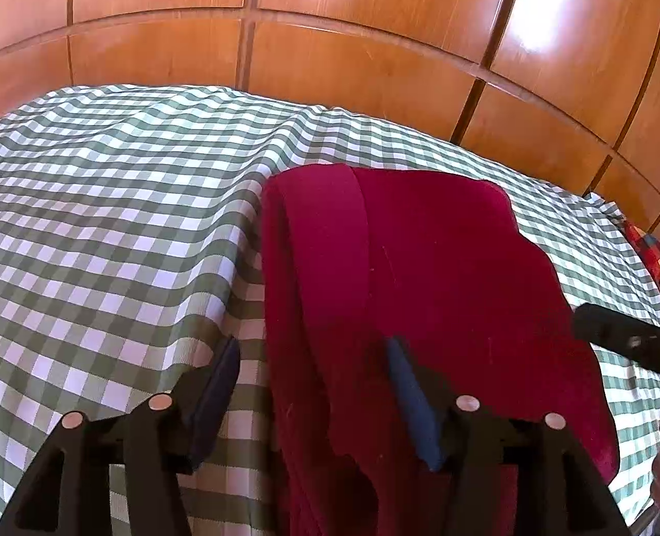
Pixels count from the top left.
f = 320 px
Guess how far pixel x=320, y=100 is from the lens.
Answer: Close to 48.2 centimeters.
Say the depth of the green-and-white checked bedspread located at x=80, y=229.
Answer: Somewhere near 20.2 centimeters.
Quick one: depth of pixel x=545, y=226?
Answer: 35.8 centimeters from the camera.
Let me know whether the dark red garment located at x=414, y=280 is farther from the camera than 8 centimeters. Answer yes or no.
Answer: Yes
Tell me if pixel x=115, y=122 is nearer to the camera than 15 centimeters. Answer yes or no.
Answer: No
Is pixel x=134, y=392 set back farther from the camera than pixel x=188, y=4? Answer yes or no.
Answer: No
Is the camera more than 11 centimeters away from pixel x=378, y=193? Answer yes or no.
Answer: Yes
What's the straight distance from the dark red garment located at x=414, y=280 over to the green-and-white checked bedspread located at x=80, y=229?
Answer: I get 25.5 centimeters.
